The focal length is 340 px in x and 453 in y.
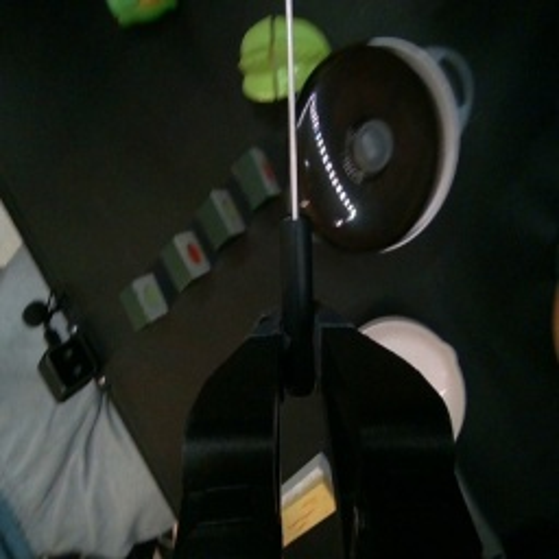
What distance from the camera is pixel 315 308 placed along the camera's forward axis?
130mm

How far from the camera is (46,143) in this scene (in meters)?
0.404

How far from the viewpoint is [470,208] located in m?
0.296

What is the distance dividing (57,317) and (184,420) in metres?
0.196

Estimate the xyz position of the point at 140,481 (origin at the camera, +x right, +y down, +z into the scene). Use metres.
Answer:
(-0.246, 0.258, 0.604)

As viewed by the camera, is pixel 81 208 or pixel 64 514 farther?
pixel 64 514

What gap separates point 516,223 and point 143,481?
0.620 meters

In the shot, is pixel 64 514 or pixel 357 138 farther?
pixel 64 514

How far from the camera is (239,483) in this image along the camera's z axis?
0.071 m

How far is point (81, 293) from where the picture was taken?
425 millimetres

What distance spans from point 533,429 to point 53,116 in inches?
21.99

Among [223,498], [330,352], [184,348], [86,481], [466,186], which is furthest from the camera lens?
[86,481]

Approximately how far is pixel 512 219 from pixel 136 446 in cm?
45.6

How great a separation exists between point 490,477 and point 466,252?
0.546 ft

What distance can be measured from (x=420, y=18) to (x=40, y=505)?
787 millimetres

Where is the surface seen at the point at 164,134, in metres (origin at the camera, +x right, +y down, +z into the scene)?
(-0.121, -0.121, 0.361)

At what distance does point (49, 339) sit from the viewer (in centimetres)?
41.1

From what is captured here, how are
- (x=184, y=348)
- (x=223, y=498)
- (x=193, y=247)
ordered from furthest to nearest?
(x=184, y=348)
(x=193, y=247)
(x=223, y=498)

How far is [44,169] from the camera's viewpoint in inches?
16.18

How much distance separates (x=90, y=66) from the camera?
1.222ft

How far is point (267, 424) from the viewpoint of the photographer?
0.073 m

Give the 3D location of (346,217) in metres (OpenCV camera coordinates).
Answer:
(0.050, -0.039, 0.258)

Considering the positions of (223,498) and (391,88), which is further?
(391,88)
